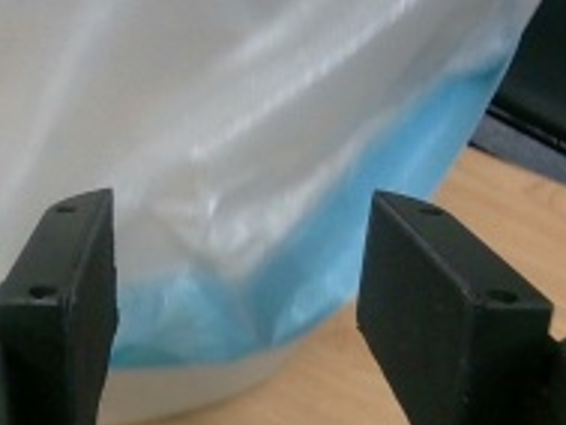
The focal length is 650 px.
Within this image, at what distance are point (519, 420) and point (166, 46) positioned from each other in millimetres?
85

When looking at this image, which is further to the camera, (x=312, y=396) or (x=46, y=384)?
(x=312, y=396)

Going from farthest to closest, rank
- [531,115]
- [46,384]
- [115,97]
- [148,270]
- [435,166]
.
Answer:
[531,115], [435,166], [148,270], [115,97], [46,384]

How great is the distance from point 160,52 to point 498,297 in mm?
76

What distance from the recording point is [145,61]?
12.3 centimetres

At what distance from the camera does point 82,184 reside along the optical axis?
0.138m

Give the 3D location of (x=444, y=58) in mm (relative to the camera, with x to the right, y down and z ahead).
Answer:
(37, -36, 161)

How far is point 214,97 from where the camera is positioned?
0.429 feet

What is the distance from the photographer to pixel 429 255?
0.087 m

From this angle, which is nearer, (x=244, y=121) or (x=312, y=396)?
(x=244, y=121)

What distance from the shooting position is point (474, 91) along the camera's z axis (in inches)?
6.98

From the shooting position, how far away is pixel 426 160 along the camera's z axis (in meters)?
0.173

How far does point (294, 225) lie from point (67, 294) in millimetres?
83

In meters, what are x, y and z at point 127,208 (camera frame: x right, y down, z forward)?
(-0.034, -0.001, 0.140)

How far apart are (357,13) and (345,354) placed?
0.214 metres

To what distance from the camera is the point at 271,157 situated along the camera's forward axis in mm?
139

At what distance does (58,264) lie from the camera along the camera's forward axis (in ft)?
0.252
